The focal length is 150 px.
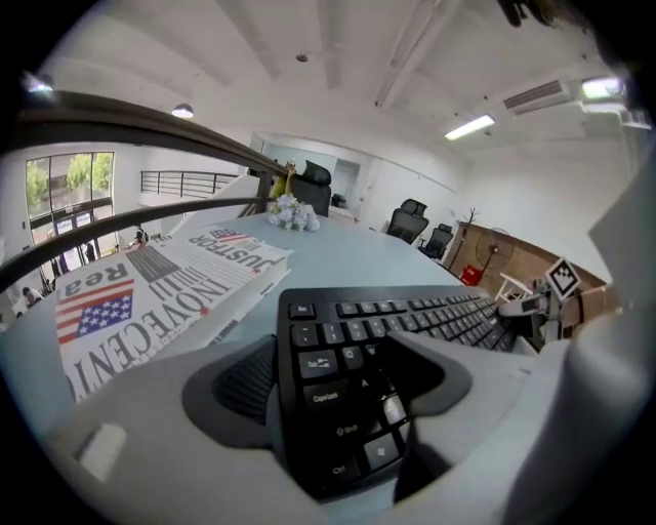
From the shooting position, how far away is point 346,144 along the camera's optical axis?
114.60 inches

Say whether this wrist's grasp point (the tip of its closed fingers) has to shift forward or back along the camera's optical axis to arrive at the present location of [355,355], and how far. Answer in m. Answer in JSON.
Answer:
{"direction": "back", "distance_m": 0.023}

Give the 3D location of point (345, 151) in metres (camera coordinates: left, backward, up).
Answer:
(-0.449, -3.934, 3.166)

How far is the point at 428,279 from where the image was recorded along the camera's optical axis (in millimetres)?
395

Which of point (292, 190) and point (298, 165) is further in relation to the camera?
point (298, 165)

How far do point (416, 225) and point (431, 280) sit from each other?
1514 millimetres

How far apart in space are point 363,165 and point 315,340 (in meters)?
5.342

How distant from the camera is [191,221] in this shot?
167.3 cm

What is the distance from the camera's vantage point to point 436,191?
3180 millimetres

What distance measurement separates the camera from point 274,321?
14.1 centimetres

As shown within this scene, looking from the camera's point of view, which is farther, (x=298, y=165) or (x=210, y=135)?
(x=298, y=165)

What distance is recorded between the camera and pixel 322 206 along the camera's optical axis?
137.1 cm

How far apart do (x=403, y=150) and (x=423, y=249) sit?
2301mm

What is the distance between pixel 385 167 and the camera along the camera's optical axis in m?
3.129

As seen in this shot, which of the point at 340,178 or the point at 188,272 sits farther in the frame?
the point at 340,178

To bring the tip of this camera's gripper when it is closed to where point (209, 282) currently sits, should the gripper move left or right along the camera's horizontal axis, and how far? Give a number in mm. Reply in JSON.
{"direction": "left", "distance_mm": 112}

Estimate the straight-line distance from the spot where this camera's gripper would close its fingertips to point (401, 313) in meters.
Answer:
0.062

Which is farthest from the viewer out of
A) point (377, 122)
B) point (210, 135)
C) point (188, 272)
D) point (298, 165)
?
point (298, 165)

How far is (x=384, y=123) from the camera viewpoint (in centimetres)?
266.7

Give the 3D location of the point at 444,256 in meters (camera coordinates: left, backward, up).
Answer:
(-3.153, -3.709, 0.083)

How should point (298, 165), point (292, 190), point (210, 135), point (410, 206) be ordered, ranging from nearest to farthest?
point (210, 135), point (292, 190), point (410, 206), point (298, 165)

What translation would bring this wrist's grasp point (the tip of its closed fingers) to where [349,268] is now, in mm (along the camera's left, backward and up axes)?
(-31, -209, 36)

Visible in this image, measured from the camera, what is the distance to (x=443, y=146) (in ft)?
8.862

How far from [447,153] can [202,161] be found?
640.5cm

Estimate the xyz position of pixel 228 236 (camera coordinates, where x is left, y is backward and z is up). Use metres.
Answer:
(0.156, -0.208, 0.036)

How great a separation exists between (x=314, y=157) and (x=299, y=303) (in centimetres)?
555.5

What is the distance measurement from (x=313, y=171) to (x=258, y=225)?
0.972m
